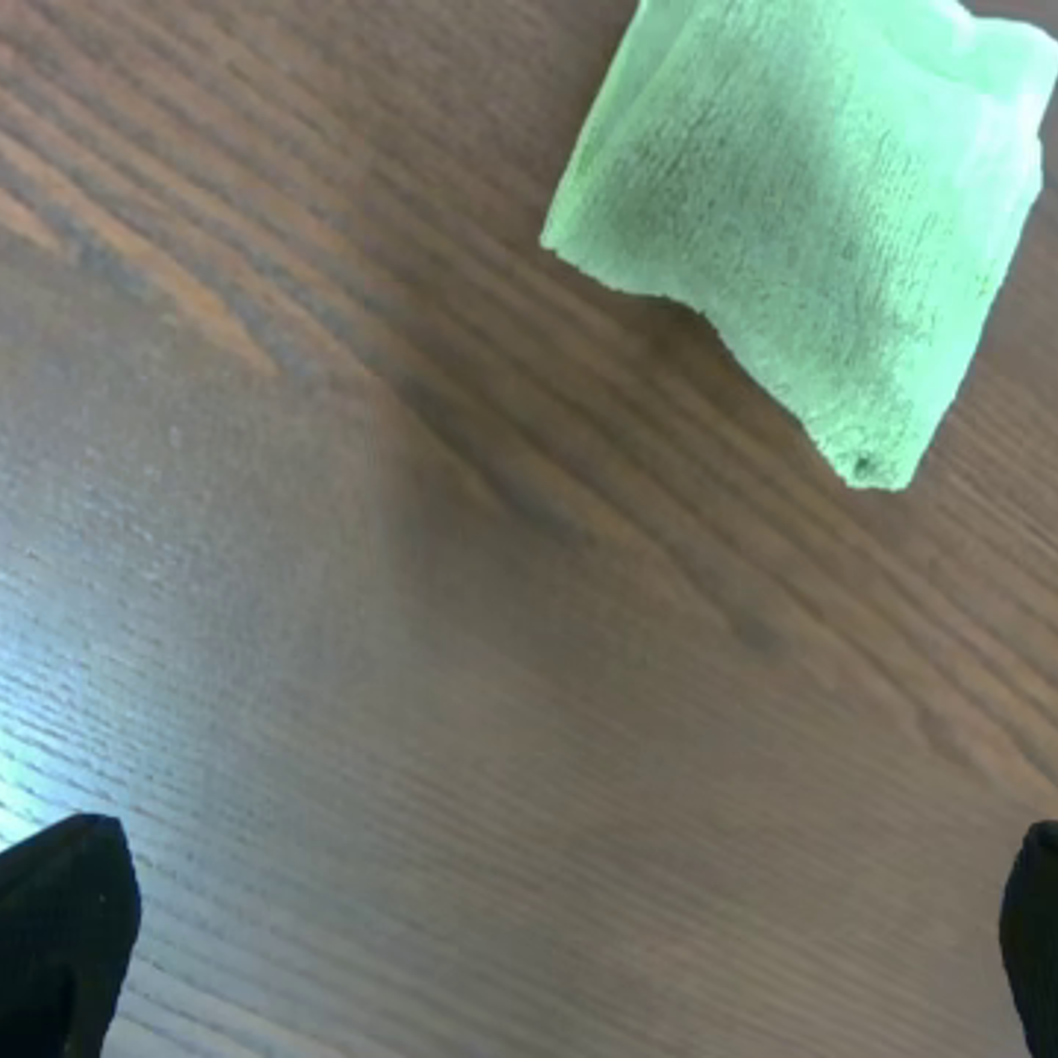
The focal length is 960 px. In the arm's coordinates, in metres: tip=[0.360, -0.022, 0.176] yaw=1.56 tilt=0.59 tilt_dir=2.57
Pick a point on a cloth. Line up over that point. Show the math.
Cloth: pixel (803, 180)
Going straight down, the gripper lands at: (334, 665)
Gap right in the picture ~ 0.131 m
Gap up in the picture ~ 0.145 m
Picture right, in the arm's axes = (cos(yaw), sin(yaw)) = (cos(1.56), sin(1.56)) = (0.011, 1.000)
Picture up, in the arm's axes = (-sin(yaw), cos(yaw)) = (-1.000, 0.011)
Move = gap right * picture right + gap up * picture up = 0.131 * (0.011, 1.000) + 0.145 * (-1.000, 0.011) = (-0.144, 0.133) m
Target = tip + move = (0.360, -0.022) + (-0.144, 0.133) = (0.216, 0.111) m
Distance to move = sqrt((-0.144)**2 + 0.133**2) = 0.196 m
Lined up already (within 0.02 m)? 0.196 >= 0.02, so no
